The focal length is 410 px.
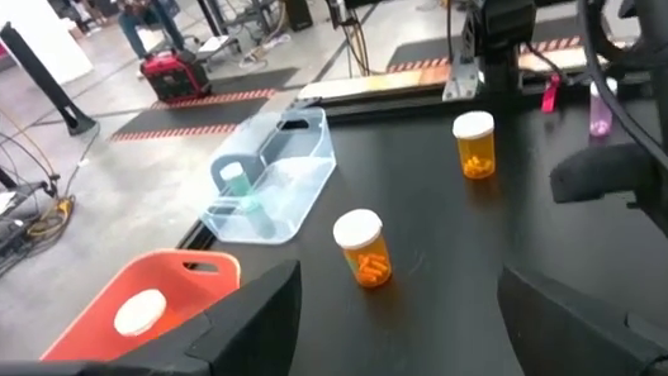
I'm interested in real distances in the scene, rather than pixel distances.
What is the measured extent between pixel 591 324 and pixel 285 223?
17.92 inches

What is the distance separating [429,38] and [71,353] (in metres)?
3.28

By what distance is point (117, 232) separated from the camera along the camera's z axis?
2.34 m

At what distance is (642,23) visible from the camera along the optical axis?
0.24 metres

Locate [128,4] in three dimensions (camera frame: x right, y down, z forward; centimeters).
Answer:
(-184.0, -165.2, 389.4)

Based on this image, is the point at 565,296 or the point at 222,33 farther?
the point at 222,33

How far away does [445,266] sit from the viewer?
0.40 meters

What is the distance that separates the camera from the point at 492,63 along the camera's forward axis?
585mm

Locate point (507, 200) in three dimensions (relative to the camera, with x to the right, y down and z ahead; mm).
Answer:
(193, 14, 441)

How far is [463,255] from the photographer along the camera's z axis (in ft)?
1.31

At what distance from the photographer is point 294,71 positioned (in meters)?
3.51

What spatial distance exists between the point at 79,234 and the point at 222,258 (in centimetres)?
247.3

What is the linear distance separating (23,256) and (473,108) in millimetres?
2751

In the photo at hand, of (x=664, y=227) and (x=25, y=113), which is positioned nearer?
(x=664, y=227)

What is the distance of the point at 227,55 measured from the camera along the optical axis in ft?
14.77

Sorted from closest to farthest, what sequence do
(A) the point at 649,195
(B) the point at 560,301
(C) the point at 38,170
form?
(B) the point at 560,301 → (A) the point at 649,195 → (C) the point at 38,170

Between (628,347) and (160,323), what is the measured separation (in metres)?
0.45

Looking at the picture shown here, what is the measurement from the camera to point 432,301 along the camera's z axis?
0.37 metres

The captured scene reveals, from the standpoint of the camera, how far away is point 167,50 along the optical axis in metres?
3.81

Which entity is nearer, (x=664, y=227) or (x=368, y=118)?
(x=664, y=227)

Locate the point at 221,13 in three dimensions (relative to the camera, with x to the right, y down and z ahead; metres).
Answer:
(-1.196, -1.869, 4.563)

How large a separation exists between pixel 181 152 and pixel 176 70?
104.2cm

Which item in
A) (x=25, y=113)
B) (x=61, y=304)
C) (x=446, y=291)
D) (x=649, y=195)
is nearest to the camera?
(x=649, y=195)
